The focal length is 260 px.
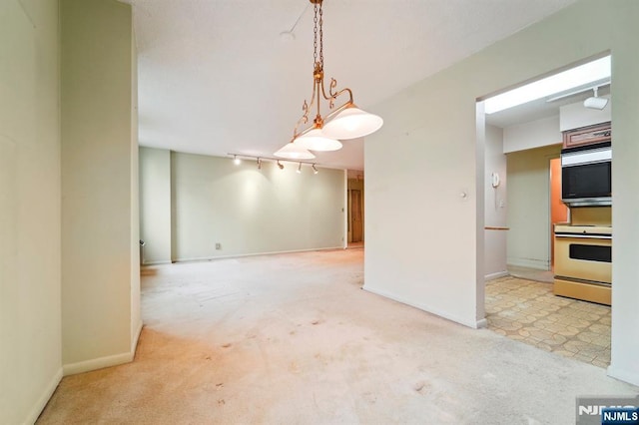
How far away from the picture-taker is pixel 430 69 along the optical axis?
296 centimetres

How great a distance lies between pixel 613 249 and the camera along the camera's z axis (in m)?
1.86

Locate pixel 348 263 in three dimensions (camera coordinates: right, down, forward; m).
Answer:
(0.70, 1.23, 6.30)

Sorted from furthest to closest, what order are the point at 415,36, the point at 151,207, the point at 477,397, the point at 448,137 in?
the point at 151,207, the point at 448,137, the point at 415,36, the point at 477,397

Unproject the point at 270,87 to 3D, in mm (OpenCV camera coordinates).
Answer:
(-635, -1609, 3389)

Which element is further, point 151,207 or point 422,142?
point 151,207

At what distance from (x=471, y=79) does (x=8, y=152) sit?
358cm

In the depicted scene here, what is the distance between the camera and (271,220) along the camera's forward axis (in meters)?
7.73

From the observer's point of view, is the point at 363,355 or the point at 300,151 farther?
the point at 300,151

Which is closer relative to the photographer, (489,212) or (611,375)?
(611,375)

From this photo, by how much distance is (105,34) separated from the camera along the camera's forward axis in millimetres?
2035

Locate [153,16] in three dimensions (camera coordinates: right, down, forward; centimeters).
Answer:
(-135, -159, 214)

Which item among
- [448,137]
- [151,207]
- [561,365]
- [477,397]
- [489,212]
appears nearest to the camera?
[477,397]

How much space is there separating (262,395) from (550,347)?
243cm

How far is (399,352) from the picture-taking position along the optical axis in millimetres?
2207

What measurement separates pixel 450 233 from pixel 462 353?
1.21 metres

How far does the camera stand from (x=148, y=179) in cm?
617

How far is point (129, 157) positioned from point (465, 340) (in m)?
3.30

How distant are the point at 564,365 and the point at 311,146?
2624mm

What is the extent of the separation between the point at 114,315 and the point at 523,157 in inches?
289

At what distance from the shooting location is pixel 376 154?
3914 mm

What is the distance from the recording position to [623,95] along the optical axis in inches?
71.8

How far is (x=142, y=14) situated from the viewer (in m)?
2.12
